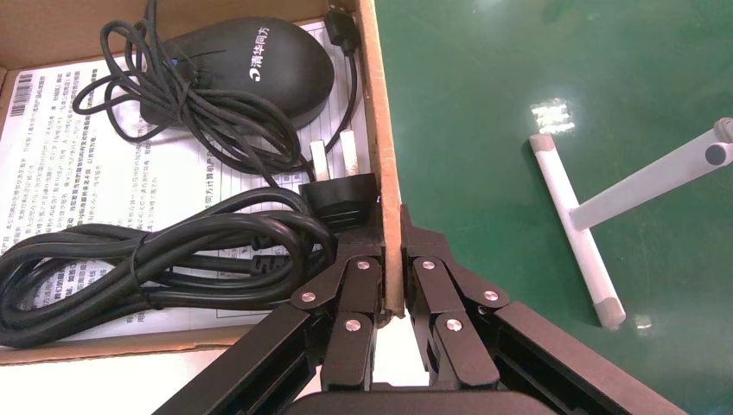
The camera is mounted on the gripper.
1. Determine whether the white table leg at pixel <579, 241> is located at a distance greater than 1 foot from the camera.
Yes
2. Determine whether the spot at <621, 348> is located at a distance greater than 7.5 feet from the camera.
No
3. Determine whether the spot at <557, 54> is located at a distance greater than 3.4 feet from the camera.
Yes
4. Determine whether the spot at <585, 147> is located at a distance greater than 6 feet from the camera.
No
